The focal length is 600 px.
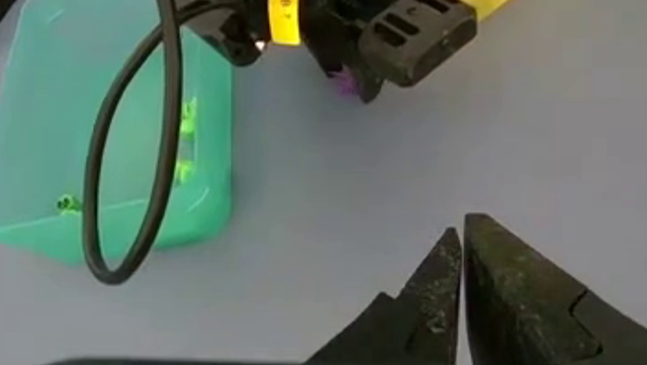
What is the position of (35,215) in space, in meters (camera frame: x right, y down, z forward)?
(-0.170, 0.019, 0.378)

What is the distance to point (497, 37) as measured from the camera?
0.39 m

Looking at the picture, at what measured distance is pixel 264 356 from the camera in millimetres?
327

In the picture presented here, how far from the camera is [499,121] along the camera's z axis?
0.36 m

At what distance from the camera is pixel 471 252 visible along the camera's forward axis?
0.09 meters

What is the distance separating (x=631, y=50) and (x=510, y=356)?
35.6 centimetres

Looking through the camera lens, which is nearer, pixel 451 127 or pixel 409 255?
pixel 409 255

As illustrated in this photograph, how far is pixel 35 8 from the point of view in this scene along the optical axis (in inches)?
16.16

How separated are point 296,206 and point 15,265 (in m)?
0.18

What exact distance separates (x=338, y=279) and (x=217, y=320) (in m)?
0.07

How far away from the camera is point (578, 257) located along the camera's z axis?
0.31 metres

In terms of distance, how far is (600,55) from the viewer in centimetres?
36.7

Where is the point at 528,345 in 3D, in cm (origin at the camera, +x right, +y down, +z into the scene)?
(2.3, 1.8, 6.6)

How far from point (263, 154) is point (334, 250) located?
8.4 centimetres

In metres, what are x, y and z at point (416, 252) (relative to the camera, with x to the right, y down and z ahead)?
(0.053, 0.039, 0.334)

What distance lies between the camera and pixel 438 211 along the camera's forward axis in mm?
343

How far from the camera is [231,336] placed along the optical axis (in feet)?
1.10

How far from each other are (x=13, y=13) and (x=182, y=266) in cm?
29.9

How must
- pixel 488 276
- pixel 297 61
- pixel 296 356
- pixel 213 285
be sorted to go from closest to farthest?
1. pixel 488 276
2. pixel 296 356
3. pixel 213 285
4. pixel 297 61

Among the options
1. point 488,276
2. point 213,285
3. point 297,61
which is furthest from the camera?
point 297,61

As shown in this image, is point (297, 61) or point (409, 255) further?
point (297, 61)

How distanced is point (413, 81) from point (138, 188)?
0.21 metres
